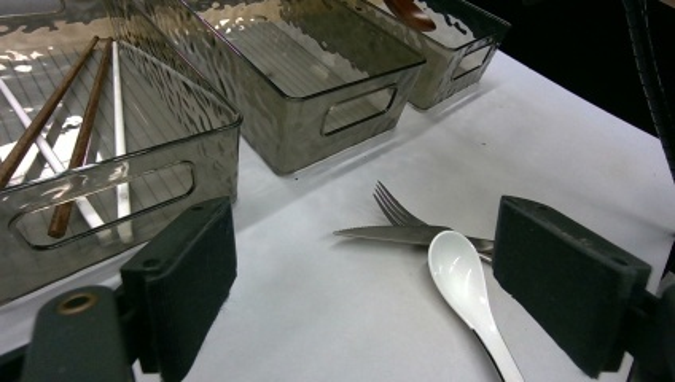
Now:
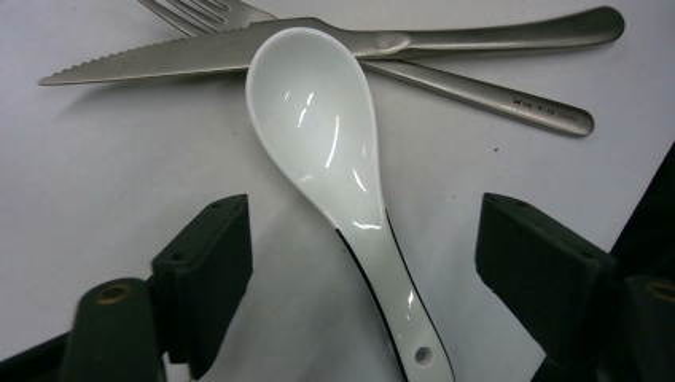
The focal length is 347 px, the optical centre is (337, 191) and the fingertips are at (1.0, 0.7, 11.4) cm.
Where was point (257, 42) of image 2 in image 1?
[426, 233]
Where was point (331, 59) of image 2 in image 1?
[465, 247]
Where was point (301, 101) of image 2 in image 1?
[451, 262]
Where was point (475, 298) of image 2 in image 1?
out of view
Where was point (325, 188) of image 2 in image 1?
[464, 307]
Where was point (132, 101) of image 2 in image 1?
[362, 248]
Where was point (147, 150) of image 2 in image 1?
[369, 273]
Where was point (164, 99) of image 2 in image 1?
[376, 251]
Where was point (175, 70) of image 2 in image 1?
[390, 238]
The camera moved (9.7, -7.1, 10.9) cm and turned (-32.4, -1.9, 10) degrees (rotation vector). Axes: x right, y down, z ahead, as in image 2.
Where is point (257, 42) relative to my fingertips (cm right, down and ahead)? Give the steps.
In image 1: (426, 233)
Lens distortion: small
Without the rotation = (426, 233) rotated by (32.4, 1.9, -10) degrees = (437, 5)
Disparity in x = 437 − 257 = 180 px
Pixels from centre = 437 − 337 = 100 px
Depth = (focal length × move right − pixels from centre × move ahead) ÷ disparity = (347 × 9.7 − 100 × 10.9) ÷ 180 = (3365.9 − 1090) ÷ 180 = 2275.9 ÷ 180 = 12.6 cm
Right of the camera = (x − centre x) × depth ÷ focal length = (257 − 337) × 12.6 ÷ 347 = -2.9 cm
Down from the camera = (y − centre y) × depth ÷ focal length = (42 − 191) × 12.6 ÷ 347 = -5.4 cm
From the fingertips = (right, down, depth) − fingertips = (-2.9, -5.4, 12.6) − (1.0, 0.7, 11.4) = (-3.9, -6.1, 1.2) cm
Between the fingers? no
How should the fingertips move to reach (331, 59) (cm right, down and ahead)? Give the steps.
In image 1: (465, 247)
Lens distortion: small
Without the rotation = (465, 247) rotated by (32.4, 1.9, -10) degrees = (481, 14)
Disparity in x = 481 − 331 = 150 px
Pixels from centre = 481 − 337 = 144 px
Depth = (focal length × move right − pixels from centre × move ahead) ÷ disparity = (347 × 9.7 − 144 × 10.9) ÷ 150 = (3365.9 − 1569.6) ÷ 150 = 1796.3 ÷ 150 = 12.0 cm
Right of the camera = (x − centre x) × depth ÷ focal length = (331 − 337) × 12.0 ÷ 347 = -0.2 cm
Down from the camera = (y − centre y) × depth ÷ focal length = (59 − 191) × 12.0 ÷ 347 = -4.6 cm
From the fingertips = (right, down, depth) − fingertips = (-0.2, -4.6, 12.0) − (1.0, 0.7, 11.4) = (-1.2, -5.3, 0.6) cm
Between the fingers? no
